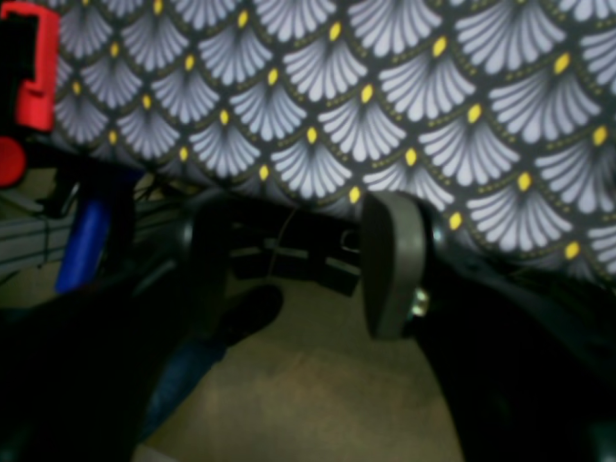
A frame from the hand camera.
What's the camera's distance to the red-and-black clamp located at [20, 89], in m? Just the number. 0.163
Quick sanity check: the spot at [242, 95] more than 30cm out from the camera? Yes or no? No.
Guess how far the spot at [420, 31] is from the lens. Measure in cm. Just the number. 12.8
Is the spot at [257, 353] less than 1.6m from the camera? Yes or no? Yes.
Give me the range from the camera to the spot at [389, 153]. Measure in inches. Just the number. 5.4
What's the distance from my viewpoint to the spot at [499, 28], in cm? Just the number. 12.2
